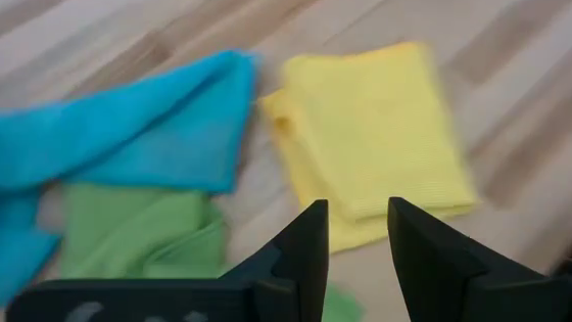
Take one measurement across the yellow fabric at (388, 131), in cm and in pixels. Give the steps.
Actual span ≈ 14.5 cm
Endpoints: (286, 164), (448, 113)
Span in pixels = √((448 - 286)² + (164 - 113)²) = 170 px
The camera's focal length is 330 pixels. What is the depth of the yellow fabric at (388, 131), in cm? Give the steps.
Distance = focal length · actual span / span in pixels = 330 · 14.5 / 170 = 28.1 cm
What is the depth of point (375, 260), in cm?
26.0
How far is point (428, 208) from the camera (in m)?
0.253
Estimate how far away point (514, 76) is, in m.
0.316
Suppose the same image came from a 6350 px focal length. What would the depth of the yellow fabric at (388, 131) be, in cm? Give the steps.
Distance = focal length · actual span / span in pixels = 6350 · 14.5 / 170 = 541.6 cm
